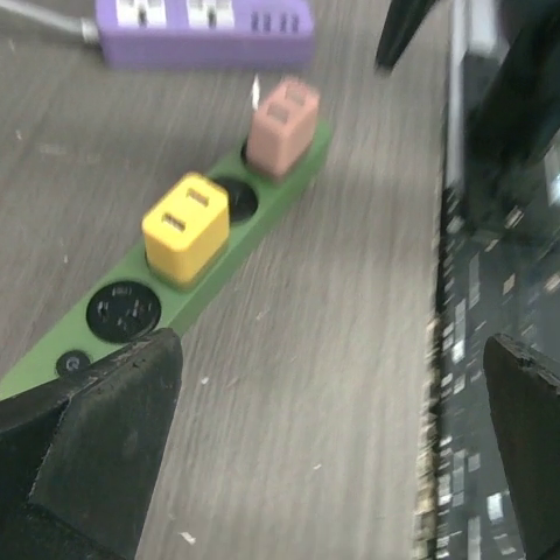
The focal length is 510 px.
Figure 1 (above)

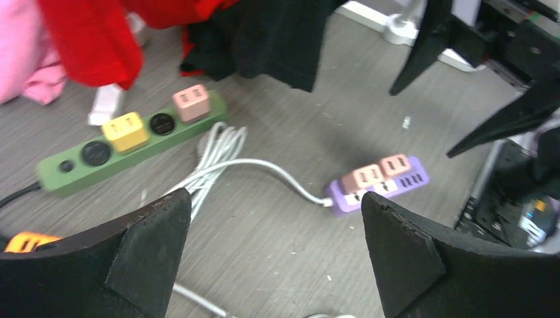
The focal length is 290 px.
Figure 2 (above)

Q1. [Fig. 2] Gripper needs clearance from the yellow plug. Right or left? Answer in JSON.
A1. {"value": "right"}

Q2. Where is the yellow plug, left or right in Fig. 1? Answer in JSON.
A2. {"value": "left"}

